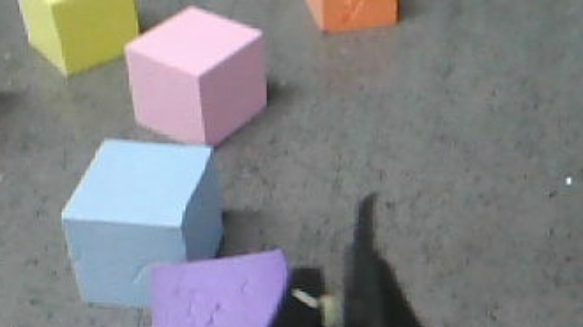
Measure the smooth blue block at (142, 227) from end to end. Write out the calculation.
Physical size ≈ 8.2 cm
Edge pixels: (142, 142), (142, 306)
Size in the image = 306 - 142 = 164 px
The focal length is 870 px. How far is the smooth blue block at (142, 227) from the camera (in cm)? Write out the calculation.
Distance = focal length * physical size / size in the image = 870 * 8.2 / 164 = 43.5 cm
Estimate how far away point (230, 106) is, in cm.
54.5
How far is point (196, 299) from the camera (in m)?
0.365
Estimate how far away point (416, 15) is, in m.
0.681
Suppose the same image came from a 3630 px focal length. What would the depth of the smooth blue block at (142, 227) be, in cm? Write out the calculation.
Distance = focal length * physical size / size in the image = 3630 * 8.2 / 164 = 181.5 cm
